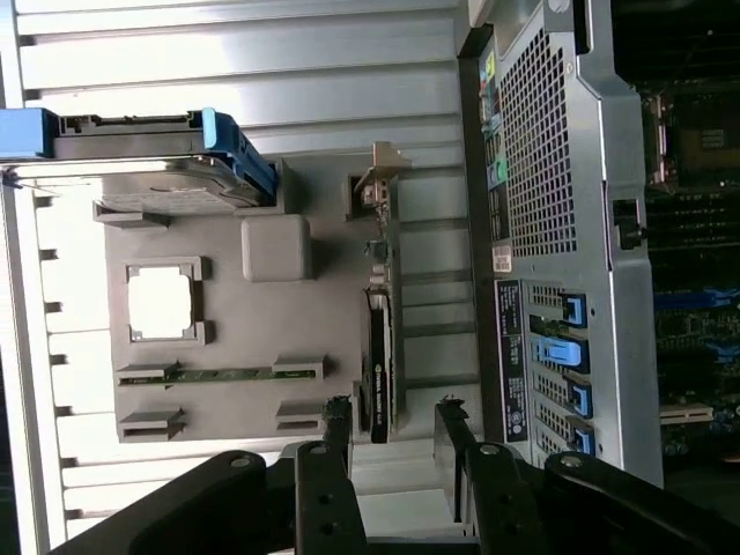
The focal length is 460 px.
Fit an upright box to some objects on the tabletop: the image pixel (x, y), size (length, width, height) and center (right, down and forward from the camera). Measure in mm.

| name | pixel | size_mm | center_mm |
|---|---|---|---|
| gray component holder | [162, 370] | [36, 13, 33] | [-158, 68, 328] |
| gray component holder | [148, 426] | [36, 17, 33] | [-157, 106, 329] |
| gray component holder | [283, 364] | [36, 14, 30] | [-49, 62, 331] |

